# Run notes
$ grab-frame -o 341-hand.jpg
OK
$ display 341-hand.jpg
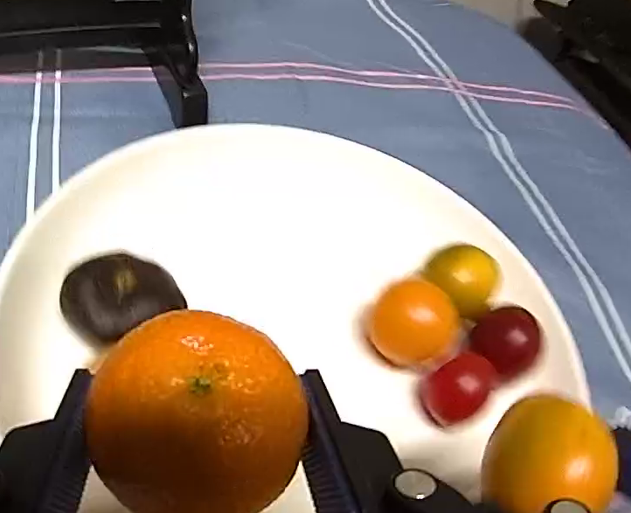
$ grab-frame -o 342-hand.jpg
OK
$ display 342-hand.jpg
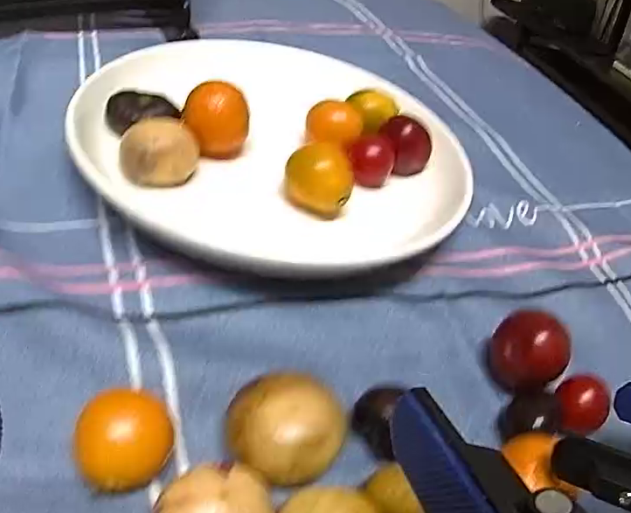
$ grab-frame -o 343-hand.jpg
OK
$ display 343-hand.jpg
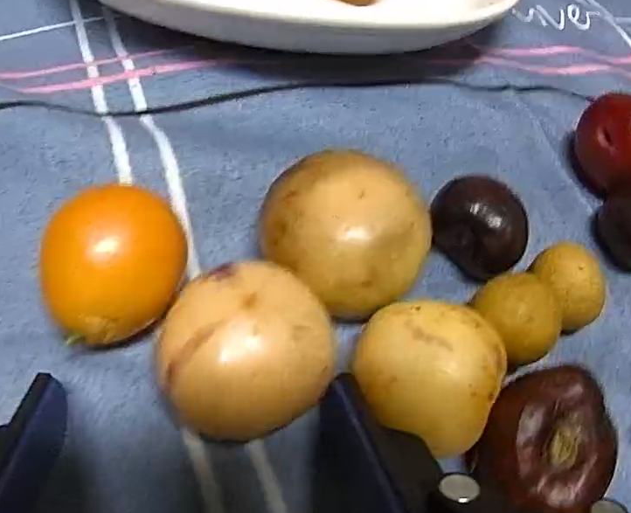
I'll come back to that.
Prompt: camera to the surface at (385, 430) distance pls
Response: It's roughly 100 mm from the lens.

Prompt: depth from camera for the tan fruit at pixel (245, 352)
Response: 105 mm from the camera.

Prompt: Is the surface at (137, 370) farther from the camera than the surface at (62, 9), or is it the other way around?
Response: It would be the surface at (62, 9).

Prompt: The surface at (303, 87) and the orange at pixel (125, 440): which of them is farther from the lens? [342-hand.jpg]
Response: The surface at (303, 87) is more distant.

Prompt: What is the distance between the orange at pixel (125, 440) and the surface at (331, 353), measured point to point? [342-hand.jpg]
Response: My estimate is 109 mm.

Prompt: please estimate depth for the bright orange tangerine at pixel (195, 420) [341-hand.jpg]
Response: 89 mm, roughly.

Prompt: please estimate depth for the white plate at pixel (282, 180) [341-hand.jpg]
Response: It's about 275 mm away.

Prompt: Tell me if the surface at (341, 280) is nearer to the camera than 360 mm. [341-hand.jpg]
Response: Yes.

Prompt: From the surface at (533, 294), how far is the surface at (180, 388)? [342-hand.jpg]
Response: 217 mm

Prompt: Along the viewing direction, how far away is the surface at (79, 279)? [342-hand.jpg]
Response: I'd estimate 238 mm.

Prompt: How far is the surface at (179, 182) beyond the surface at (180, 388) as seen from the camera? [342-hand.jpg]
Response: 92 mm behind.

